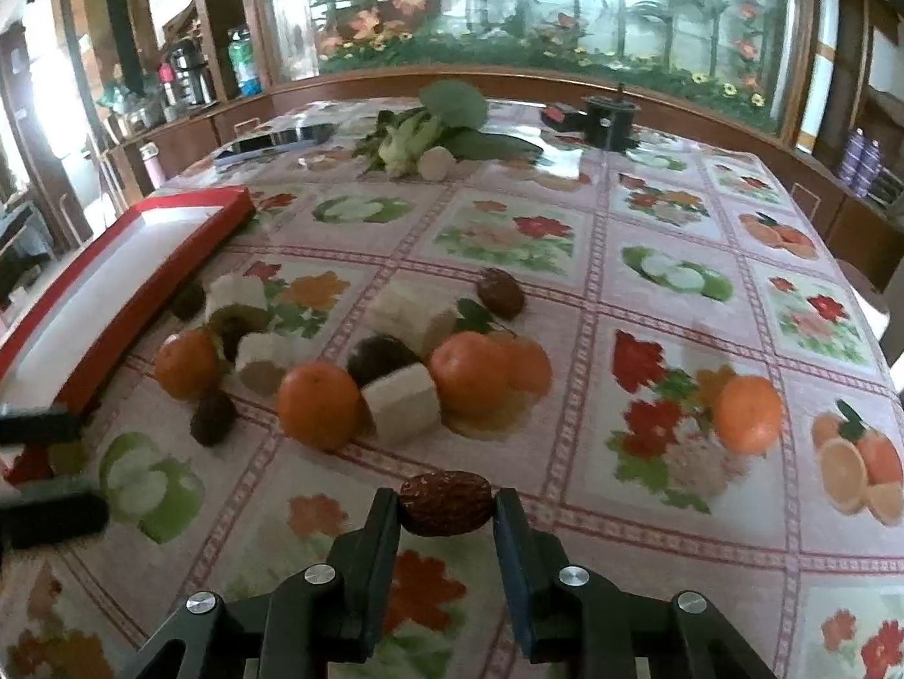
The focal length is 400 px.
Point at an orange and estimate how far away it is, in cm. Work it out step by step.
Position in the image: (321, 399)
Opposite edges: (306, 445), (333, 364)
Size in pixels = √((333 − 306)² + (445 − 364)²) = 85 px
Real size ≈ 3.4 cm
Depth = focal length × real size / size in pixels = 400 × 3.4 / 85 = 16.0 cm
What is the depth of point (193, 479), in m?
0.157
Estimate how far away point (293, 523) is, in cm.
14.5
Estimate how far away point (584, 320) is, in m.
0.202
